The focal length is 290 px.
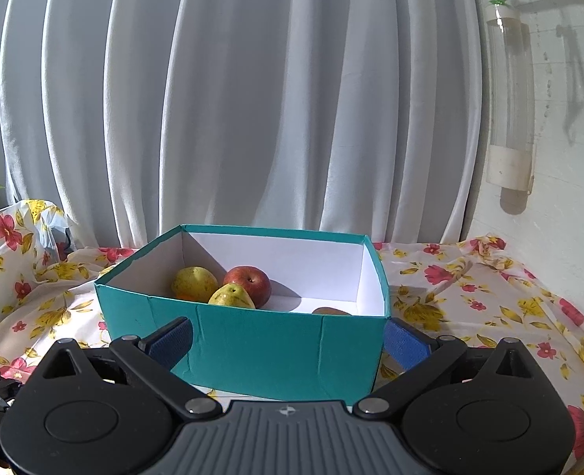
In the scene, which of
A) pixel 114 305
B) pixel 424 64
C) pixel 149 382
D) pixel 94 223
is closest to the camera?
pixel 149 382

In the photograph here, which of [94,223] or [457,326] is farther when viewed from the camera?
[94,223]

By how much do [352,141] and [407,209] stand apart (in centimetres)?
20.1

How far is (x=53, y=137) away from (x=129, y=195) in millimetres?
233

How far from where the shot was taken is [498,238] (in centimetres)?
53.5

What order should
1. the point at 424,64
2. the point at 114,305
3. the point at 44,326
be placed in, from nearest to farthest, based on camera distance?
1. the point at 114,305
2. the point at 44,326
3. the point at 424,64

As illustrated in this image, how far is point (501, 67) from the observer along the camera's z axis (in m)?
0.431

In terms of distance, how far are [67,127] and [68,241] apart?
0.274 meters

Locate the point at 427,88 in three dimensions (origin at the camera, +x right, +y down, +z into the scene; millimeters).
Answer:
(290, -322, 524)

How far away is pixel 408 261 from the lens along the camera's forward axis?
1.901 feet

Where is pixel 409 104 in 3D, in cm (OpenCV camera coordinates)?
(24.8, -28.2, 54.1)

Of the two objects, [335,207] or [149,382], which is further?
[335,207]

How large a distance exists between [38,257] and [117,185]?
225mm

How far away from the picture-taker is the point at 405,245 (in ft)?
2.113

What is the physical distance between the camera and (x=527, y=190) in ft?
1.507

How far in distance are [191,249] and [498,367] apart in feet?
1.451

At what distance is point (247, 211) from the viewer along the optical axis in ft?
1.994

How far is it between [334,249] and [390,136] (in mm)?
302

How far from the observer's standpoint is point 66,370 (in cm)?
6.3

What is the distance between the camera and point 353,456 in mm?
40

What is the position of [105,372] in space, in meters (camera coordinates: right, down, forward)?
(-0.058, 0.041, 0.071)

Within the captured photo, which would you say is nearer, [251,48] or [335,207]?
[251,48]

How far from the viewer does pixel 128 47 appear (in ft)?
1.349
